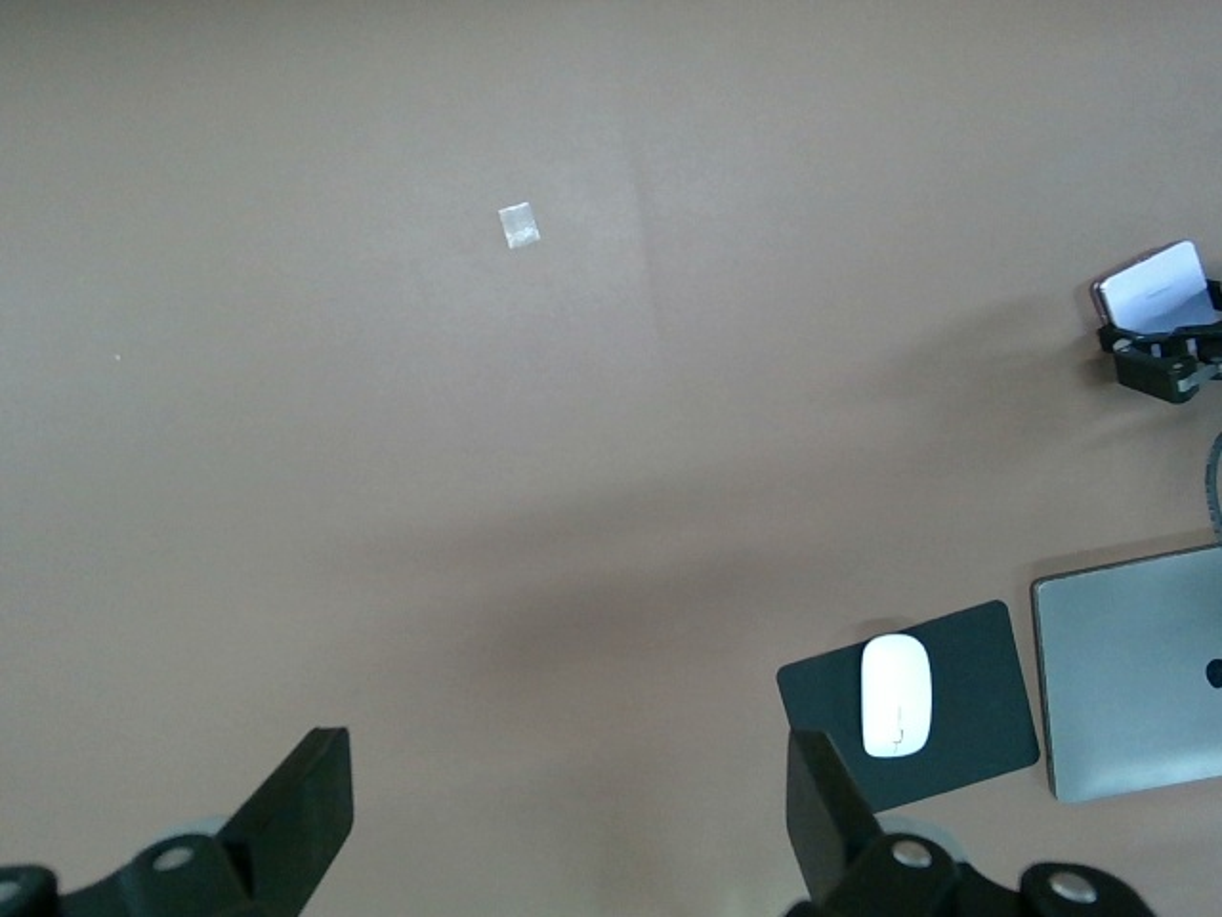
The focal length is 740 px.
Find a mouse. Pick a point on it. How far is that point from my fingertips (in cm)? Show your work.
Where the fingertips would meet: at (570, 746), depth ≈ 16.4 cm
Mouse: at (898, 686), depth ≈ 62.3 cm
Ahead = object depth - fingertip depth = 62.3 - 16.4 = 45.9 cm
Right of the fingertips ≈ 24.8 cm
Down from the fingertips ≈ 12.4 cm
Total distance = sqrt(ahead^2 + right^2 + down^2) = sqrt(45.9^2 + 24.8^2 + 12.4^2) = 53.6 cm
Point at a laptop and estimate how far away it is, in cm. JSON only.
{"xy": [1127, 631], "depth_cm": 63.3}
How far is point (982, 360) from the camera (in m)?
0.594
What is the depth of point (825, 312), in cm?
58.3
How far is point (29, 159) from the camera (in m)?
0.544
